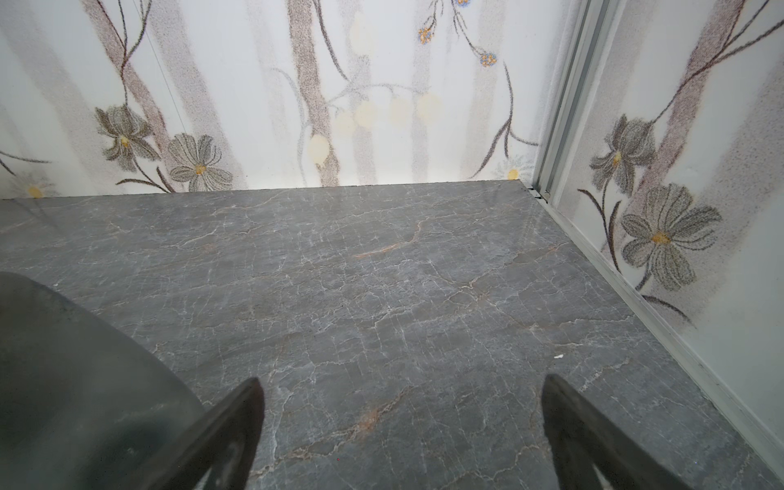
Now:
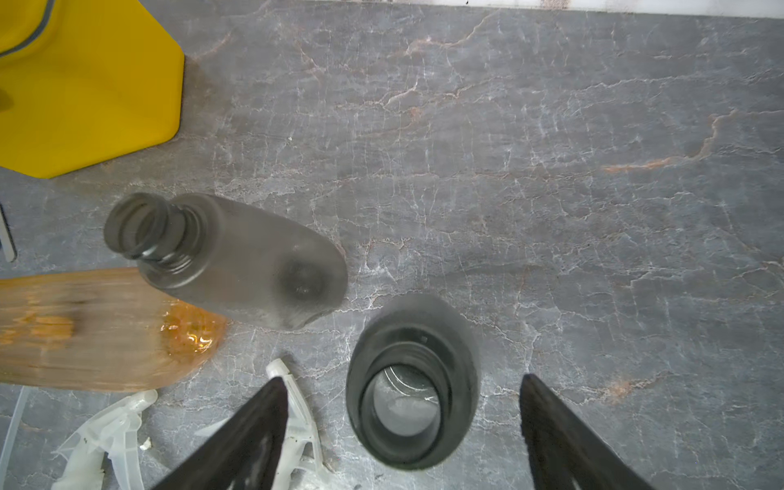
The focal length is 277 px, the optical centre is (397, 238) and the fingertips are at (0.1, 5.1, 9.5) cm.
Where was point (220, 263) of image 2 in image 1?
out of view
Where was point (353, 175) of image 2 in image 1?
[121, 301]
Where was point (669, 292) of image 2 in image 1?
[403, 322]
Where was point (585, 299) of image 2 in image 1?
[338, 347]
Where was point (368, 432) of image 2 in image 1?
out of view
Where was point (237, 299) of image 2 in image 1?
out of view
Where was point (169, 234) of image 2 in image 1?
out of view
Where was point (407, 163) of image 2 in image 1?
[187, 281]
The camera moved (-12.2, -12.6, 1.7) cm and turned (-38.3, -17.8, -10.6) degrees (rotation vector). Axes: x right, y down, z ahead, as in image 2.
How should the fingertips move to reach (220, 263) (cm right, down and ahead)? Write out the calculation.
In image 1: out of view, so can't triangulate
Depth ~ 13.2 cm
Right of the camera = (x - centre x) * depth / focal length = (220 - 397) * 13.2 / 277 = -8.4 cm
Down from the camera = (y - centre y) * depth / focal length = (263 - 238) * 13.2 / 277 = 1.2 cm
Offset = (right, down, depth) - fingertips = (-8.4, 1.2, 13.2) - (0.1, 5.1, 9.5) = (-8.5, -3.9, 3.7) cm
Would closing now pinch that exact spot? no
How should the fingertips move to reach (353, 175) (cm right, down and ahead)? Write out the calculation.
In image 1: (121, 301)
Lens distortion: small
Without the rotation = (121, 301) rotated by (38.3, 17.8, 10.6) degrees = (245, 71)
Disparity in x = 245 - 353 = -108 px
Pixels from centre = 245 - 397 = -152 px
Depth = (focal length * move right - pixels from centre * move ahead) / disparity = (277 * (-12.2) - (-152) * 1.7) / (-108) = (-3379.4 - (-258.4)) / (-108) = -3121 / (-108) = 28.9 cm
Right of the camera ~ -4.6 cm
Down from the camera ~ -6.1 cm
Offset = (right, down, depth) - fingertips = (-4.6, -6.1, 28.9) - (0.1, 5.1, 9.5) = (-4.7, -11.2, 19.4) cm
Would closing now pinch that exact spot? no
